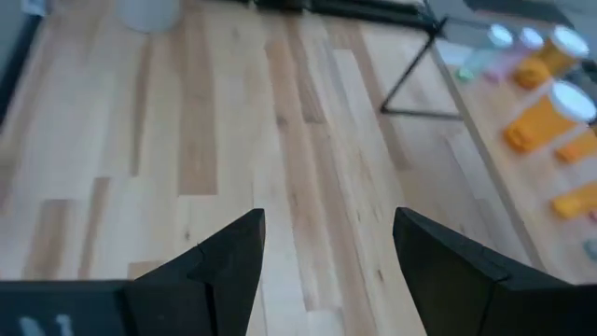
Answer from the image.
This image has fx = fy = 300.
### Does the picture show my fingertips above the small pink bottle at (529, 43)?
No.

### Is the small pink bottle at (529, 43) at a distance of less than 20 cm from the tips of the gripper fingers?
no

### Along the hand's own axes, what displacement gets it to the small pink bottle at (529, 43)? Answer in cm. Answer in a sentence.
You'd move 25.0 cm to the right, 7.1 cm up and 27.9 cm forward.

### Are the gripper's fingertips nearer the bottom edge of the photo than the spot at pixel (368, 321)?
No.

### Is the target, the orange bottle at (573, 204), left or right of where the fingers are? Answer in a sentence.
I'd say right.

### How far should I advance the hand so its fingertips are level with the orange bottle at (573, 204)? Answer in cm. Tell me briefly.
16.1 cm.

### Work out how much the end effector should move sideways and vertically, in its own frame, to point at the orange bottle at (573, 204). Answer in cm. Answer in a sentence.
In the tool frame, pointing the fingers straight at the orange bottle at (573, 204) calls for a shift of 24.8 cm to the right and 7.6 cm down.

